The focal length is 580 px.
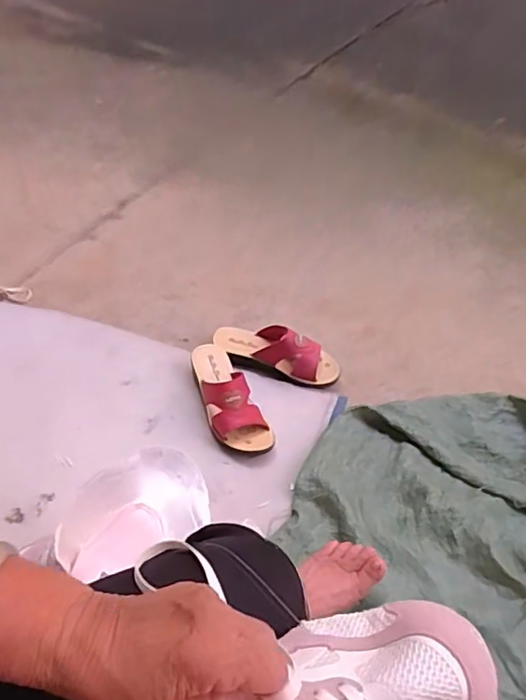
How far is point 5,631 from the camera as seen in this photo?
0.788ft

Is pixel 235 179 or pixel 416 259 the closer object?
pixel 416 259

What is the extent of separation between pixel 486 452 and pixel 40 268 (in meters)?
0.909

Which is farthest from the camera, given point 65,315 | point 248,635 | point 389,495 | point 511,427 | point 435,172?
point 435,172

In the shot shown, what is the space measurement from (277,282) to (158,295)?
0.796 ft

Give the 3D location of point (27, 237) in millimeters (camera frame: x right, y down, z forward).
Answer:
(-495, -229, 1225)

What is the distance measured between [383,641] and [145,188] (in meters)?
1.269

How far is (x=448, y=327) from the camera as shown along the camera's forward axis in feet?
3.855

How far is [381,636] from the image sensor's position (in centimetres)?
33.1

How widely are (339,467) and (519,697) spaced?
0.385 m

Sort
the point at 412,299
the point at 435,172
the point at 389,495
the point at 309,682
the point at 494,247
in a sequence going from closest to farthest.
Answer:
1. the point at 309,682
2. the point at 389,495
3. the point at 412,299
4. the point at 494,247
5. the point at 435,172

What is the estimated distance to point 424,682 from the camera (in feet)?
0.979

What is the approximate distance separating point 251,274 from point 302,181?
40.8cm

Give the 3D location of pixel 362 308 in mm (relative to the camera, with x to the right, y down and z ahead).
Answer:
(193, -75, 1182)

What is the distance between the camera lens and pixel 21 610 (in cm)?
24.7

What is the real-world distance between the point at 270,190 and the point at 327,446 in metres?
0.768

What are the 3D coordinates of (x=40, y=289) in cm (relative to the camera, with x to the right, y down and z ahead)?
(-44.0, -11.4, 114.0)

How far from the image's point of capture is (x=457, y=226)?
1418 mm

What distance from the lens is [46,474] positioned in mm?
867

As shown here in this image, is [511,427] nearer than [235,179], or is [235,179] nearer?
[511,427]

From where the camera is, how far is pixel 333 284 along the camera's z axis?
1225 mm

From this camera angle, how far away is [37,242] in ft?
4.011
